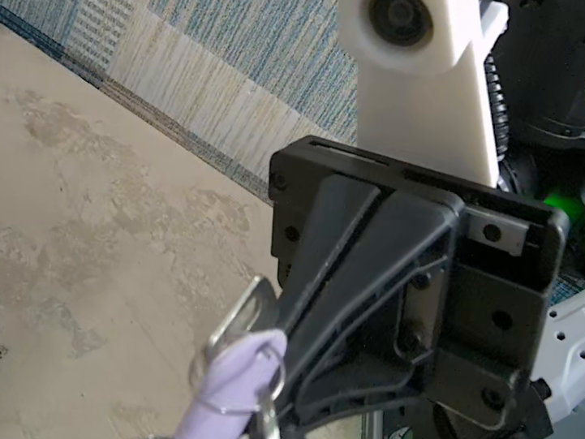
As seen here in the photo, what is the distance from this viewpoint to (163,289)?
0.506 meters

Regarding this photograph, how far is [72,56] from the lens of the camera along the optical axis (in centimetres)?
70.2

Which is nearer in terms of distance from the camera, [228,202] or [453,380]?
[453,380]

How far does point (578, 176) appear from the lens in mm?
251

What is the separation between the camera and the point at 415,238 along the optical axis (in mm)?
161

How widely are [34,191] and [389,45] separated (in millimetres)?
436

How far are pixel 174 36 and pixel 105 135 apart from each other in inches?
5.94

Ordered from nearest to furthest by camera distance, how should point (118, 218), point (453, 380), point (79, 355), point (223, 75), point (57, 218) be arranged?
point (453, 380), point (79, 355), point (57, 218), point (118, 218), point (223, 75)

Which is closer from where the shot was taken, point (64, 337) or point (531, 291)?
point (531, 291)

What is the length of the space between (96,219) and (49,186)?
53mm

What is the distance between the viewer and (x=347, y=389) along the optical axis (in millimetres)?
154

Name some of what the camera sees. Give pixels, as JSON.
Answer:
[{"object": "lilac key", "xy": [225, 398]}]

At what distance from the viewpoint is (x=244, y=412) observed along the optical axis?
12.4cm

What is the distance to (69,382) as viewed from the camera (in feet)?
1.302

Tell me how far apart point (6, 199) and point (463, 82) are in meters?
0.435

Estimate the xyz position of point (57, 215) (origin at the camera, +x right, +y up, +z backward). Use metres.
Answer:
(-0.215, 0.006, -0.495)

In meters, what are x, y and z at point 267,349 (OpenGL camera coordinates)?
(-0.006, -0.026, -0.128)

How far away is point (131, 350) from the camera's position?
44.3 centimetres
